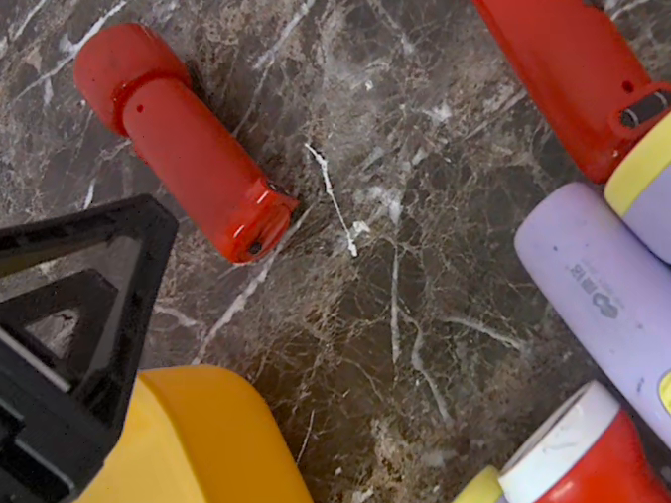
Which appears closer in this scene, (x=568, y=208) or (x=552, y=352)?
(x=568, y=208)

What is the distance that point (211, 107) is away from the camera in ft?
1.021

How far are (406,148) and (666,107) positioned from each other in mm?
111

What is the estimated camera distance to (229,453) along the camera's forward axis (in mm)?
261

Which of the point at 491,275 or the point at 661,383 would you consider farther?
the point at 491,275

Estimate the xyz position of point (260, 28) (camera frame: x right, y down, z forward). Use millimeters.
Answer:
(-31, -94, 305)

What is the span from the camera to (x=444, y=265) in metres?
0.258

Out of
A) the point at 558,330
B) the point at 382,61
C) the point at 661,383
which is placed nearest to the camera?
the point at 661,383

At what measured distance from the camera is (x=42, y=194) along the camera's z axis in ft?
1.250

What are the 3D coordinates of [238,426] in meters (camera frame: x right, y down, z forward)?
(-0.033, 0.060, 0.268)

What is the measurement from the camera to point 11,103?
39.6 centimetres

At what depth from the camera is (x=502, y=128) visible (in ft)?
0.829

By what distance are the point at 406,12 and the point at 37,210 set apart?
0.224 m

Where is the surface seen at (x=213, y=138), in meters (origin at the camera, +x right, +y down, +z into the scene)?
(-0.048, -0.045, 0.290)

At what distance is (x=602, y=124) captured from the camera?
0.190 metres

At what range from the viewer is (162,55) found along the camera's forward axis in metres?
0.310

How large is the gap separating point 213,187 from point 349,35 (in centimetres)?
8.3

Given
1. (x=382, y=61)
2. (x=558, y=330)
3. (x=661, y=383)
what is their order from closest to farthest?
(x=661, y=383), (x=558, y=330), (x=382, y=61)

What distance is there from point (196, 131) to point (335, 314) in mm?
92

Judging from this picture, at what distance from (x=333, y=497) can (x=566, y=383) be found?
99 mm

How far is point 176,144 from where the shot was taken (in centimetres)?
29.1

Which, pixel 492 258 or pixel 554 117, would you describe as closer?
pixel 554 117

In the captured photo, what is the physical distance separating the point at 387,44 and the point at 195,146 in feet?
0.292
